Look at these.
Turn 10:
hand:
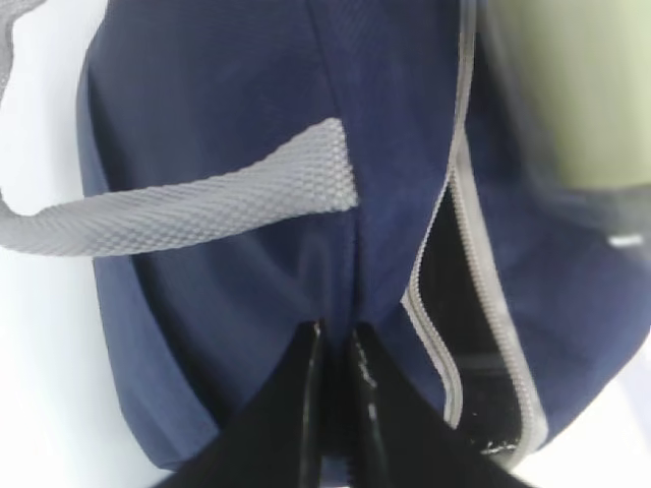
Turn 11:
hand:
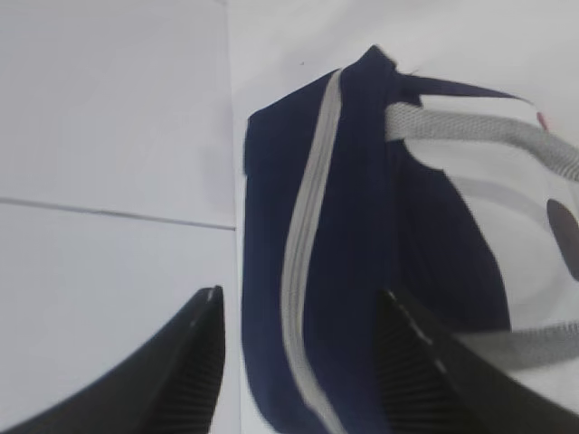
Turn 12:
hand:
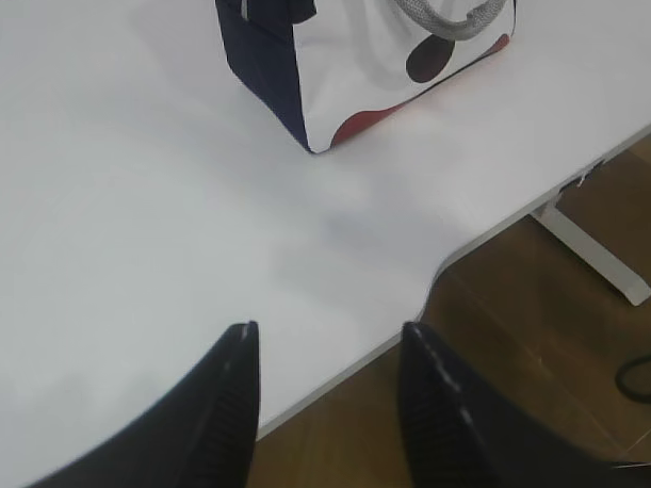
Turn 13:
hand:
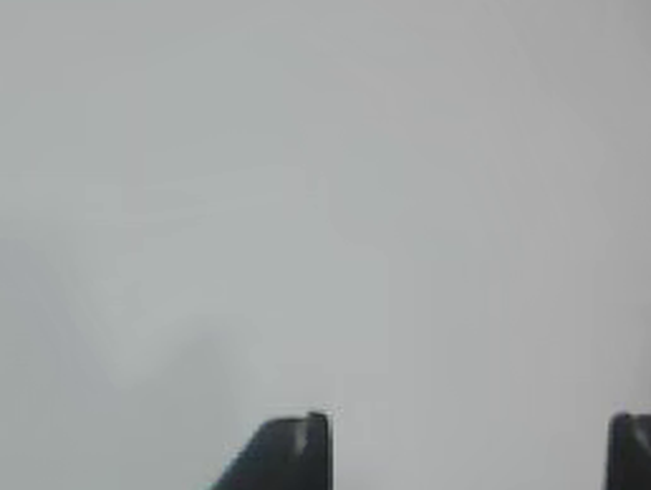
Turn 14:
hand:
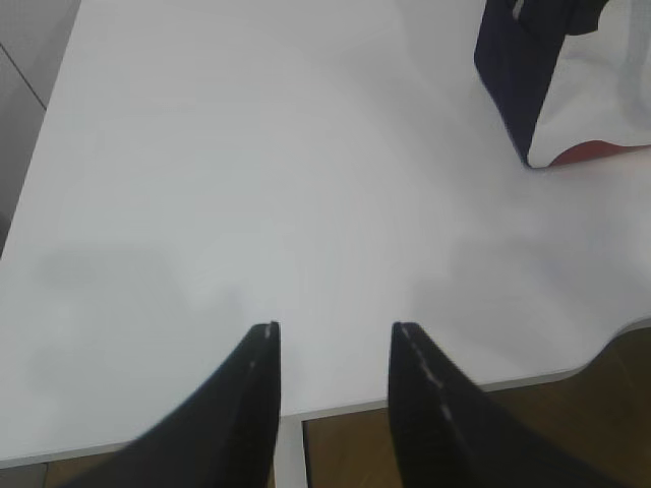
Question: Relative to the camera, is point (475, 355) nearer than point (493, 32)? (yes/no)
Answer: Yes.

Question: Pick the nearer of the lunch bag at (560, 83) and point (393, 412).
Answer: Point (393, 412).

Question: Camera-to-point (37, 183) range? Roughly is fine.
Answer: About 0.44 meters.

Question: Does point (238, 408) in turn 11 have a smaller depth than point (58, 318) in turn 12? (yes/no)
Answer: No.

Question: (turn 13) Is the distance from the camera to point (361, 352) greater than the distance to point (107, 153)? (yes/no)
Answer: No.

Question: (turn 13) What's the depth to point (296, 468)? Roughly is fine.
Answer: About 0.12 meters.

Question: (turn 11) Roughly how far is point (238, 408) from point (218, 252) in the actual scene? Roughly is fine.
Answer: About 0.21 meters.

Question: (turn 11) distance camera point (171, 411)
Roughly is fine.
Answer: About 0.09 meters.

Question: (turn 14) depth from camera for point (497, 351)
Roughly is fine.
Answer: About 0.32 meters.

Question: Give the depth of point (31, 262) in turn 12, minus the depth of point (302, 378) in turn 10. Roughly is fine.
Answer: 0.28 meters.

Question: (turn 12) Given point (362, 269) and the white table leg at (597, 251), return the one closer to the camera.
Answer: Point (362, 269).

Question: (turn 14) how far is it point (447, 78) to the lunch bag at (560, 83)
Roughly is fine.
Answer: About 0.15 meters.

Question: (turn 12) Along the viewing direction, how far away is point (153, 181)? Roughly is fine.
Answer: About 0.42 meters.

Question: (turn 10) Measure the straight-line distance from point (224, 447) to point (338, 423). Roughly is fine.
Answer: About 0.03 meters.

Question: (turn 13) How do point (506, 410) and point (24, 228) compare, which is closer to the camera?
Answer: Point (506, 410).

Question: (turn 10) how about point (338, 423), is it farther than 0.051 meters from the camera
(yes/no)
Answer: Yes.

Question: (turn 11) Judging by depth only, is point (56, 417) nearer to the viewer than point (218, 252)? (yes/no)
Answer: Yes.

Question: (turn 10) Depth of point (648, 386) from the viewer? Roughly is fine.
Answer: About 0.40 meters.

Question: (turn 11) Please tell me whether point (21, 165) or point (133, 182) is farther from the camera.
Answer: Point (133, 182).

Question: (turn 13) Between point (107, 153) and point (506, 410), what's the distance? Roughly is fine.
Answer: About 0.16 meters.

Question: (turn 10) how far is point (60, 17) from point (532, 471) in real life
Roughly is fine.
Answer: About 0.39 meters.

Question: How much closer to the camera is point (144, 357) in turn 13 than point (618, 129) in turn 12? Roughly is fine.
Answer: 0.06 meters.

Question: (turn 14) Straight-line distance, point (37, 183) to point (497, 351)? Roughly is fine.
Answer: About 0.40 meters.

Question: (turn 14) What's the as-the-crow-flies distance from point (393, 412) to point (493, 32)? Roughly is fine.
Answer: About 0.37 meters.

